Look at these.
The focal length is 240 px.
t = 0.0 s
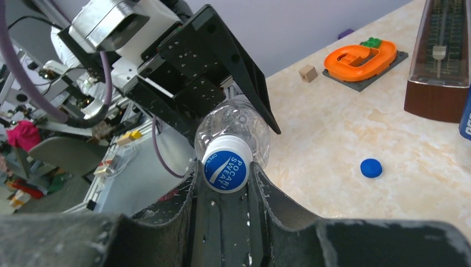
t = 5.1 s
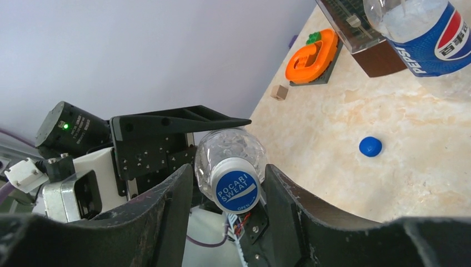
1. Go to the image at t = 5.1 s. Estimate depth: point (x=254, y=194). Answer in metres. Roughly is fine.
0.14
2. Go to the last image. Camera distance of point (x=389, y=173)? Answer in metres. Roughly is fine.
0.33
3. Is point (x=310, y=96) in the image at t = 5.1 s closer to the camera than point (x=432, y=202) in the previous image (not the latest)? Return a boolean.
false
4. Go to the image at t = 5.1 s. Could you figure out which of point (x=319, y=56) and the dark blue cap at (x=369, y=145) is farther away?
point (x=319, y=56)
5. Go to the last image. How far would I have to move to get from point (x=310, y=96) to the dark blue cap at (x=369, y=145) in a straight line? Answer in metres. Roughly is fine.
0.22
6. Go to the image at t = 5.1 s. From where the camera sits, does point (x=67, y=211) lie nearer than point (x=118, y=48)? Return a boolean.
true
